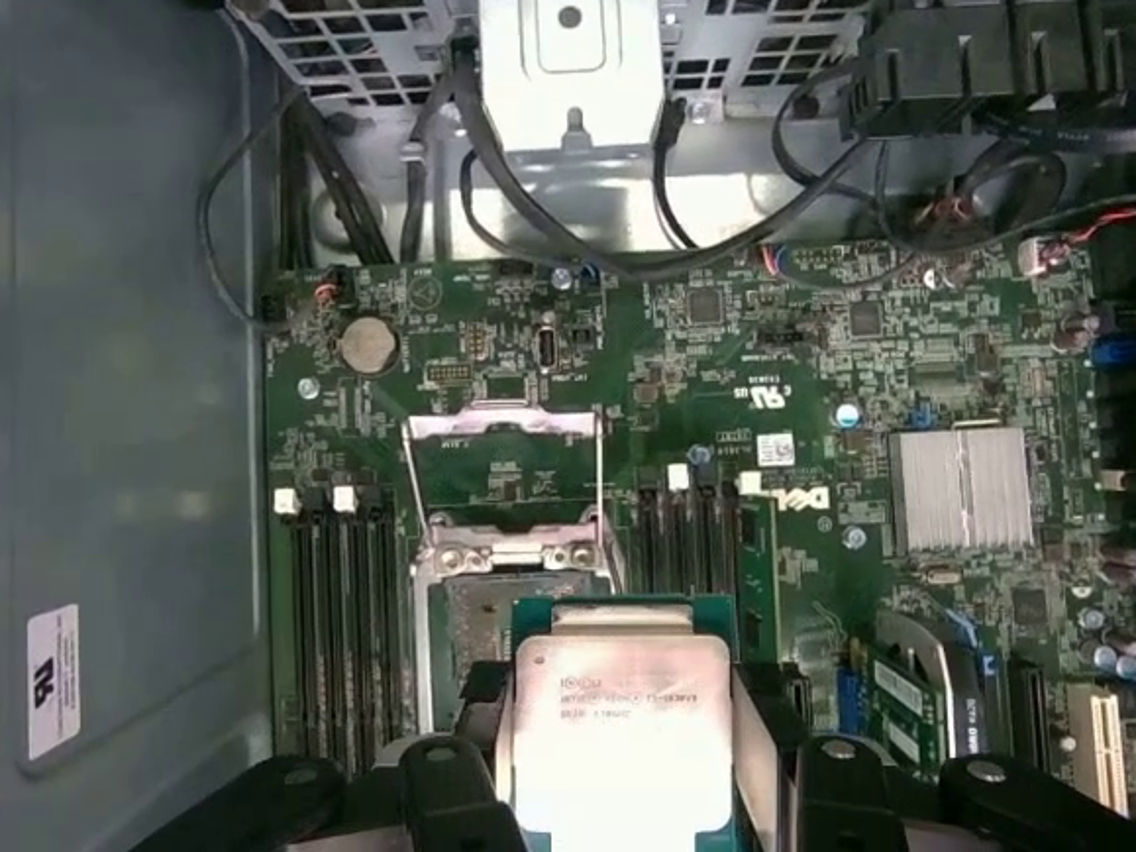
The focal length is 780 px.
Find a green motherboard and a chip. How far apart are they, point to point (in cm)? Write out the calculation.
Green motherboard: at (750, 464), depth ~ 28.0 cm
Chip: at (703, 301), depth ~ 28.4 cm
Difference in the image plane ~ 6.1 cm
Depth difference = 28.4 - 28.0 = 0.4 cm
Total distance = sqrt(difference in the image plane**2 + depth difference**2) = sqrt(6.1**2 + 0.4**2) = 6.1 cm
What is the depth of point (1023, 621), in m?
0.274
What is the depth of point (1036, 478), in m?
0.278
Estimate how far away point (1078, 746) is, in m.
0.266
